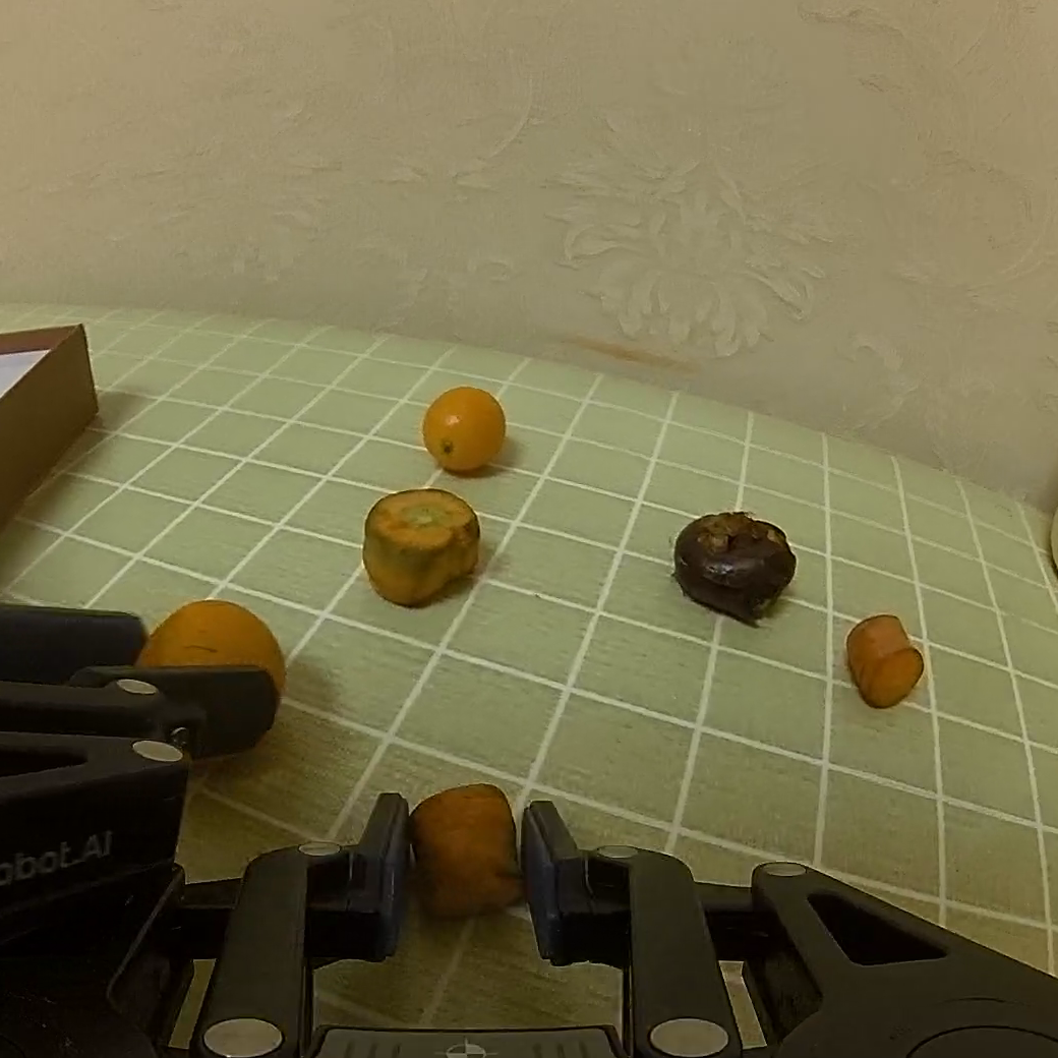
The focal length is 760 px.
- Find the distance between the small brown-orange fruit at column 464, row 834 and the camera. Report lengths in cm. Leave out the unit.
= 13.0
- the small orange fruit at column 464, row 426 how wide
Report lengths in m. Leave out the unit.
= 0.032
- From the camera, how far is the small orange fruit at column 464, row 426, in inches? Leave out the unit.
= 10.7
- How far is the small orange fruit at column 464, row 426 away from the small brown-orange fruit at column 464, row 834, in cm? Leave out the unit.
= 18.0
